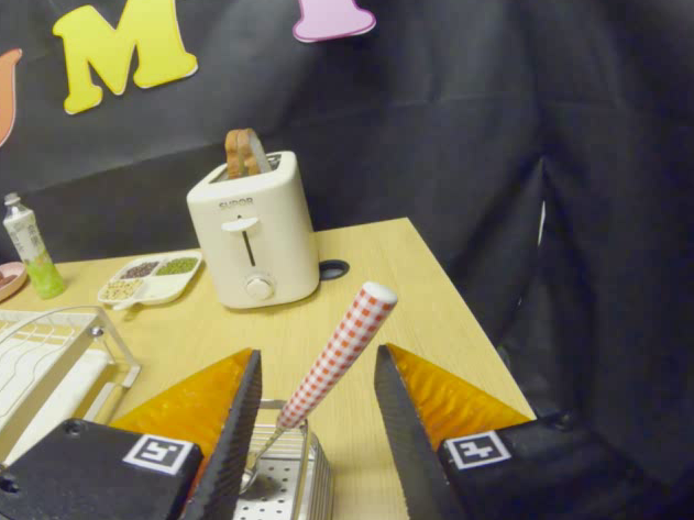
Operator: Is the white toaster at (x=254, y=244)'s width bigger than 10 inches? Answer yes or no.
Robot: no
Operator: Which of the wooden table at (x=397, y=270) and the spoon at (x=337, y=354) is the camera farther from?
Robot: The wooden table is farther.
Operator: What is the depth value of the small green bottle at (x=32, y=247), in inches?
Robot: Somewhere near 18.5 inches.
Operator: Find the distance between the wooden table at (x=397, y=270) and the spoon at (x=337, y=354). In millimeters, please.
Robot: approx 372 millimeters
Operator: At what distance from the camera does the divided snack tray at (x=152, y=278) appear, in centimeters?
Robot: Maybe 51.6 centimeters.
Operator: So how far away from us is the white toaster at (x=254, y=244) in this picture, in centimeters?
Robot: Looks like 38.4 centimeters.
